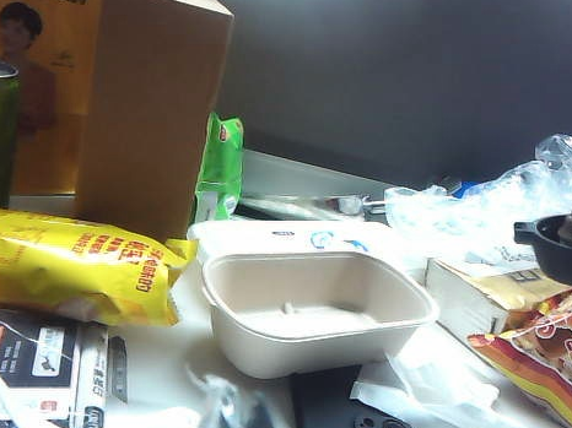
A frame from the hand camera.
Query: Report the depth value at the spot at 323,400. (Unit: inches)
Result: ~15.2 in
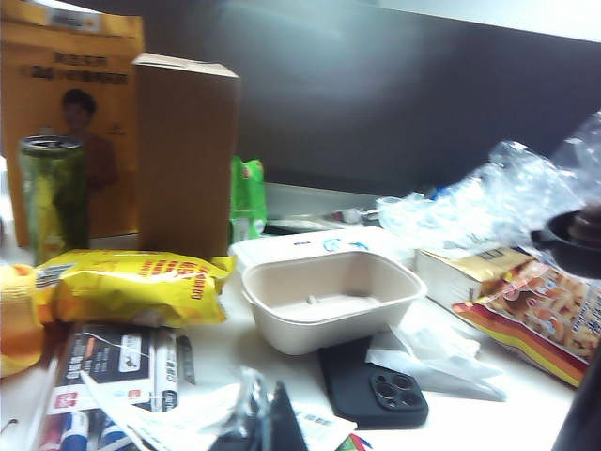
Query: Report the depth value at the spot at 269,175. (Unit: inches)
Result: ~28.7 in
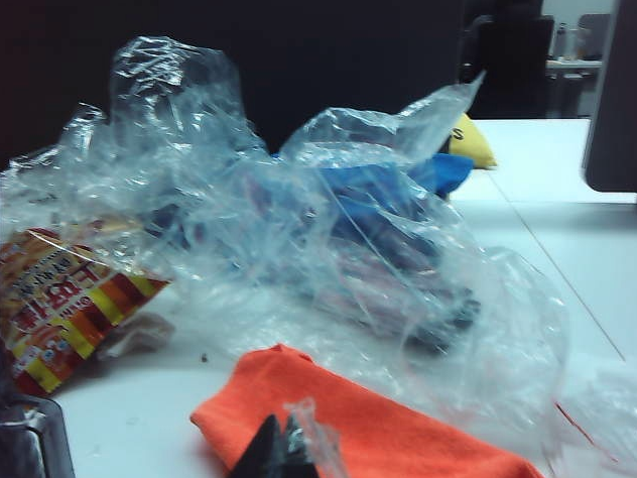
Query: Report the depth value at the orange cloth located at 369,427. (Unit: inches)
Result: ~11.8 in
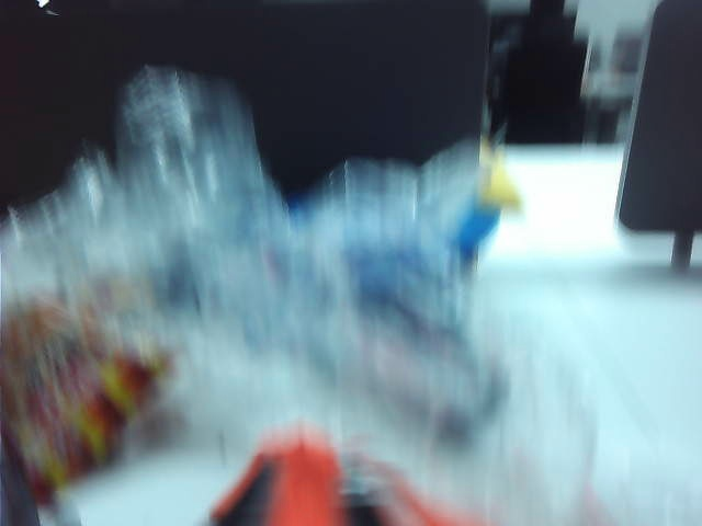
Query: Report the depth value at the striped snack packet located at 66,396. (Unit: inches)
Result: ~15.8 in
